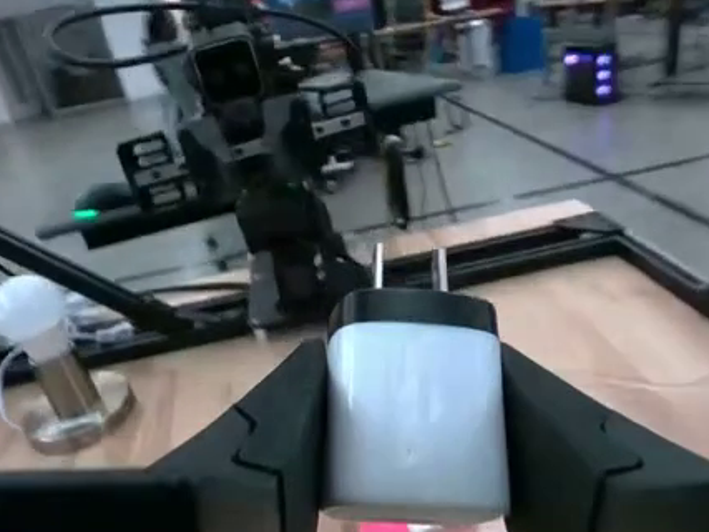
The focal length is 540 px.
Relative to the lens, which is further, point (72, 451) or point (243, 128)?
point (72, 451)

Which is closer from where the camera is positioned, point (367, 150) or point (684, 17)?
point (367, 150)

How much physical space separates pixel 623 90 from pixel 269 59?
193.35 inches

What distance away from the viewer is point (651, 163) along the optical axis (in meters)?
3.109

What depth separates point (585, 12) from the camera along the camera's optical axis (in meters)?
4.611

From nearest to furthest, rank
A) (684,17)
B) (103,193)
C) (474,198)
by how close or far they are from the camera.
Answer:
(103,193) → (474,198) → (684,17)

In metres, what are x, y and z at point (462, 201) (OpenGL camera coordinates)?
(0.608, 0.359, -3.027)

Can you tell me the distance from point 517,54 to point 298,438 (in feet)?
17.475

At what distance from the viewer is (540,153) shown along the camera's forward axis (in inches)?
140.53

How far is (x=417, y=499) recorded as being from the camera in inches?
3.11

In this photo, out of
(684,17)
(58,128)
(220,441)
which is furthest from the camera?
(58,128)

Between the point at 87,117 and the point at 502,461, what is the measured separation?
19.789ft

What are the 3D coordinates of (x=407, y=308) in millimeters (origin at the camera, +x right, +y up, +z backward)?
(9, -7, -91)

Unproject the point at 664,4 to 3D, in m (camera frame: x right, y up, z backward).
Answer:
(2.606, 2.193, -4.481)

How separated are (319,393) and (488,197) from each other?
3060mm

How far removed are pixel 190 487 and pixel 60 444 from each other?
526 mm

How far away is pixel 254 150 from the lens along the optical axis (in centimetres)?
37.6

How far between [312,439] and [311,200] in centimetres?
47.9

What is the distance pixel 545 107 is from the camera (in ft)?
15.231

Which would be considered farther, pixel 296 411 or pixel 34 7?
pixel 34 7

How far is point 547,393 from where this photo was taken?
0.261 ft

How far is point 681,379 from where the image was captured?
421 mm

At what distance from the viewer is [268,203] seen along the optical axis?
21.10 inches
